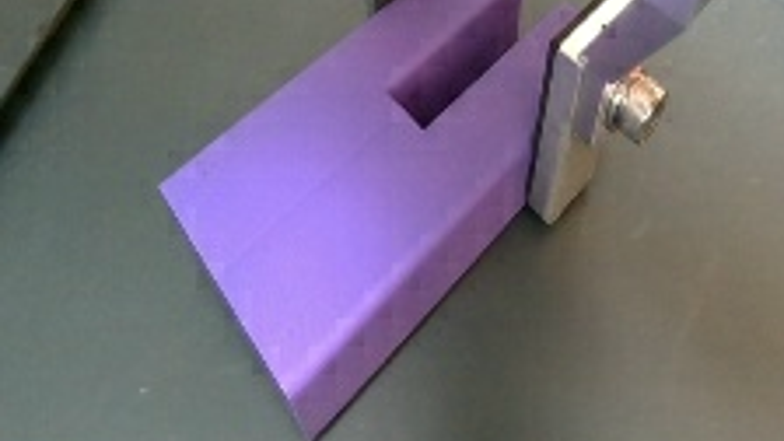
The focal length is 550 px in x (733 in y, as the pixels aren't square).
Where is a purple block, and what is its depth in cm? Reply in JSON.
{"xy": [348, 204], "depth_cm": 12.7}
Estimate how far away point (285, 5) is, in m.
0.185
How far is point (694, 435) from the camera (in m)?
0.113
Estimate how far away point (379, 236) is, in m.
0.123
